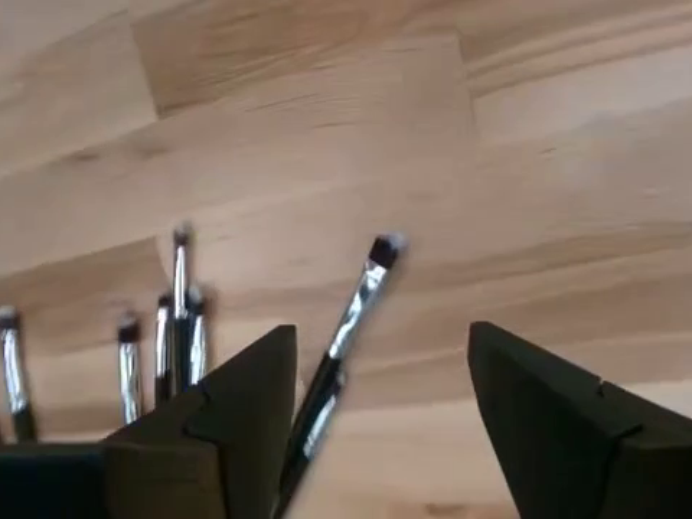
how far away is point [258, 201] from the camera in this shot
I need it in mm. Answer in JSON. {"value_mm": 179}
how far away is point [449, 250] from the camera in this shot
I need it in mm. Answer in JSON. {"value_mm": 161}
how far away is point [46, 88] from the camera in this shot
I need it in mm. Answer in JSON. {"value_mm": 196}
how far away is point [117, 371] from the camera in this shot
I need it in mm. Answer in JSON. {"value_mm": 221}
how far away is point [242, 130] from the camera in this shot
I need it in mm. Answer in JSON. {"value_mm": 174}
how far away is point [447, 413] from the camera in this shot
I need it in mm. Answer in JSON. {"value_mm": 176}
